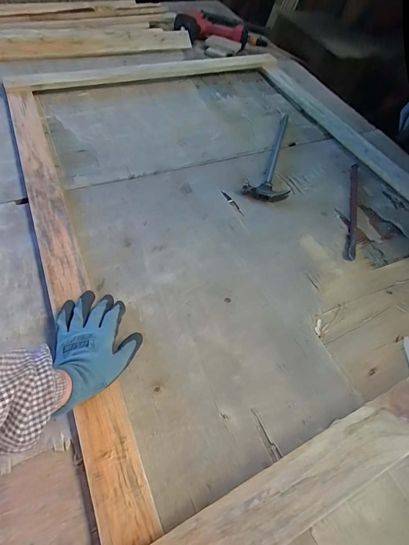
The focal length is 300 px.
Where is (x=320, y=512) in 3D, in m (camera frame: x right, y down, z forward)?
(0.119, 0.247, 0.303)

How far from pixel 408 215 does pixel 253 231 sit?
1.226ft

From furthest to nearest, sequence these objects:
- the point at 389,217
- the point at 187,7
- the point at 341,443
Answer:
the point at 187,7, the point at 389,217, the point at 341,443

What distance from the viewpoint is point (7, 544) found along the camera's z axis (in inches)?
12.12

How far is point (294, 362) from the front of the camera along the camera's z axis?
44.8cm

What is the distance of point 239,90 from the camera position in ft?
3.136

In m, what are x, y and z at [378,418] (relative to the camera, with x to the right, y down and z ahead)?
(0.210, 0.176, 0.356)

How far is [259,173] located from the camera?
0.702m

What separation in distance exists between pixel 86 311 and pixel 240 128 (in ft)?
2.116

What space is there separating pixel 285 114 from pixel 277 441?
0.848 m

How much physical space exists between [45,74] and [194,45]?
22.85 inches

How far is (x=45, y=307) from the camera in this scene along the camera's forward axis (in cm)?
46.1

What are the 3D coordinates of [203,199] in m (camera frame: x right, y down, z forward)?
(-0.001, -0.159, 0.639)

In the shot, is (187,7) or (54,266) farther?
(187,7)

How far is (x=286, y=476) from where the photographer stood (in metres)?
0.325

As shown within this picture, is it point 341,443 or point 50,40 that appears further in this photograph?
point 50,40

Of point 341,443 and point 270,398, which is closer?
point 341,443

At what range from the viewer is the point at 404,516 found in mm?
353

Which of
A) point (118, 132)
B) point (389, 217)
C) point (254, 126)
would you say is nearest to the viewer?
point (389, 217)

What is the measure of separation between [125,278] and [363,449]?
0.408 m

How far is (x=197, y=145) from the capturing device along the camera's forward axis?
0.754 meters

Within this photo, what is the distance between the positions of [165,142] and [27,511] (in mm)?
732

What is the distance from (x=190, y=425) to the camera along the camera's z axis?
0.385 metres
